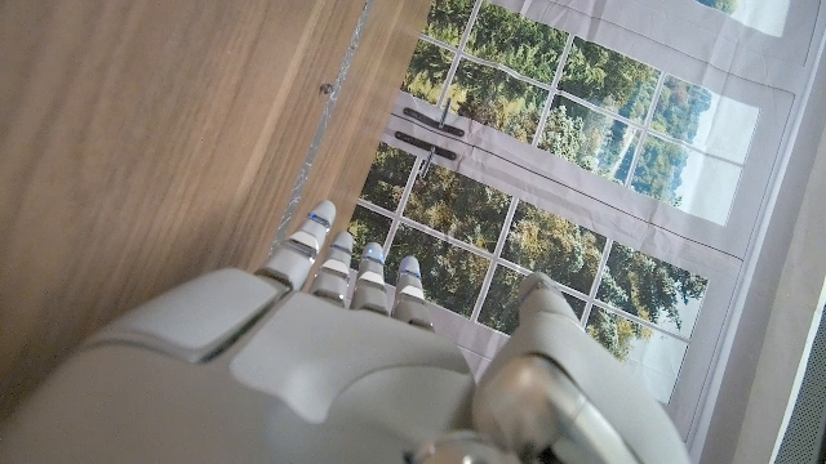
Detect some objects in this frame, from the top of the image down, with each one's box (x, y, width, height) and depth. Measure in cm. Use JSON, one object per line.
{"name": "window print curtain", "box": [350, 0, 446, 434], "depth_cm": 56.1}
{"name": "wooden panel", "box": [296, 1, 134, 232], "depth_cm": 38.6}

